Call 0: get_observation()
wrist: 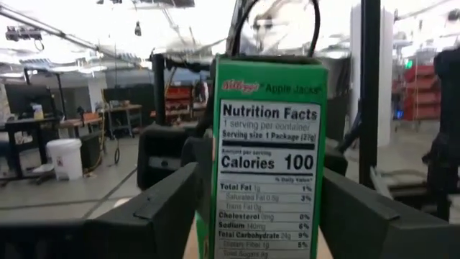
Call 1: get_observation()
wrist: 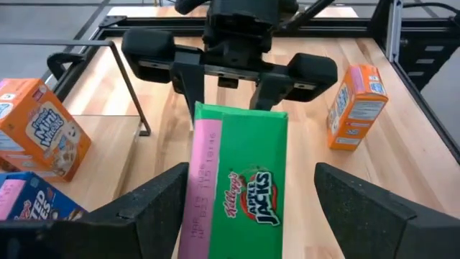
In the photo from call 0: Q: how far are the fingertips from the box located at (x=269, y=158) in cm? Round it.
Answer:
Around 3 centimeters to the box located at (x=269, y=158).
